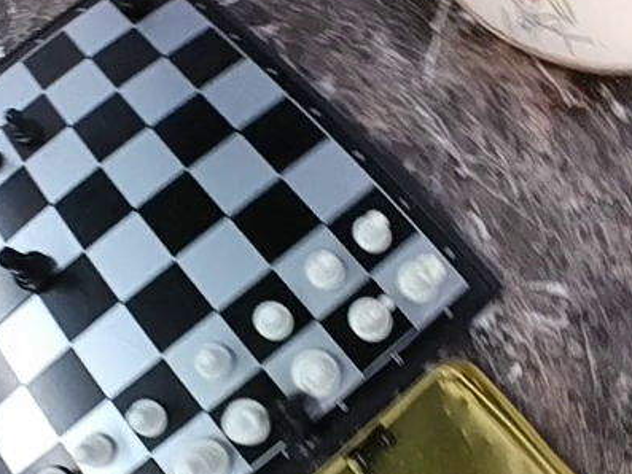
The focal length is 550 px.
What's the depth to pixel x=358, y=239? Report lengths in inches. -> ~9.7 in.
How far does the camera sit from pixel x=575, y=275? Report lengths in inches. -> ~10.5 in.
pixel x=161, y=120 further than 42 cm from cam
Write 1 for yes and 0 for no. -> 0
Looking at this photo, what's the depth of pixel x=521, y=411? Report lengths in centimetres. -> ~24.6 cm.
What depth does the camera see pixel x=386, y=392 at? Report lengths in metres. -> ~0.229 m.
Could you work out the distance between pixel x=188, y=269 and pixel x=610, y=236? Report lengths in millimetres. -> ~224 mm.
